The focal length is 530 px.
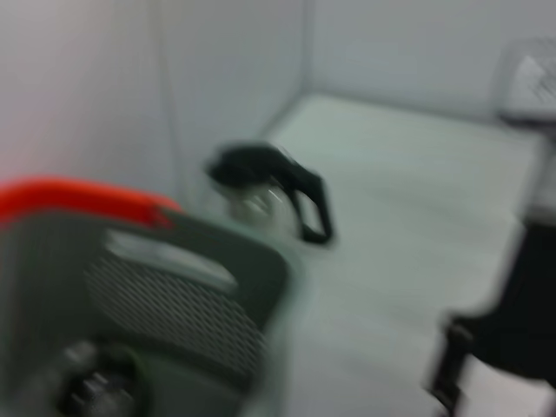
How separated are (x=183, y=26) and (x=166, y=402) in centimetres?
35.4

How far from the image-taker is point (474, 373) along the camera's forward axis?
0.476 meters

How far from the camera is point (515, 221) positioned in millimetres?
627

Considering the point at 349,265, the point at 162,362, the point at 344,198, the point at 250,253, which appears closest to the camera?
the point at 250,253

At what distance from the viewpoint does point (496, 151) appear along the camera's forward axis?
0.740 meters

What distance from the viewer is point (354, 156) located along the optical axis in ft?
2.428

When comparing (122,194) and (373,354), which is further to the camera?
(373,354)

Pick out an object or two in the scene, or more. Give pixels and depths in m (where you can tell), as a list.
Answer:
- grey-green storage bin (174, 295): 0.422 m
- glass teapot (270, 187)

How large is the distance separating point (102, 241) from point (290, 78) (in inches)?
19.23

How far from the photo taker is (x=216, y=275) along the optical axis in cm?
39.9

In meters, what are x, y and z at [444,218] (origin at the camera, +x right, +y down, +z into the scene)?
(0.205, 0.008, 0.636)

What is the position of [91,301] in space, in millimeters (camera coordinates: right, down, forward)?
(-156, 78, 458)

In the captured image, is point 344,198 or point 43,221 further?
point 344,198

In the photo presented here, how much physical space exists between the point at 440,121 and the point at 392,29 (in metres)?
0.155

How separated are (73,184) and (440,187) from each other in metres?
0.465

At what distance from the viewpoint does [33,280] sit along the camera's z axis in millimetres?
426

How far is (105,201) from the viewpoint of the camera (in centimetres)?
38.4

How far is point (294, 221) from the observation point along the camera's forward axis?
57.1 centimetres
